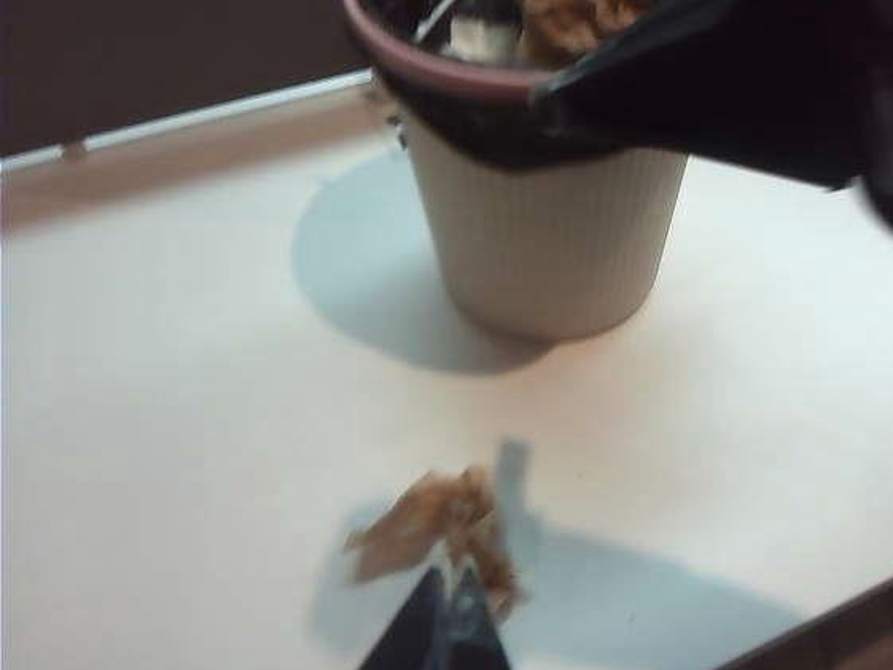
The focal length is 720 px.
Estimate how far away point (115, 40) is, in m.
0.687
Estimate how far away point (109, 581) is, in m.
0.465
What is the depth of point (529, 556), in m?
0.468
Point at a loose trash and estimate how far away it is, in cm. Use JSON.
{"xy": [432, 519], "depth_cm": 46.7}
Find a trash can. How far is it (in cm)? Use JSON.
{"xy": [542, 241], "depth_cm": 47.9}
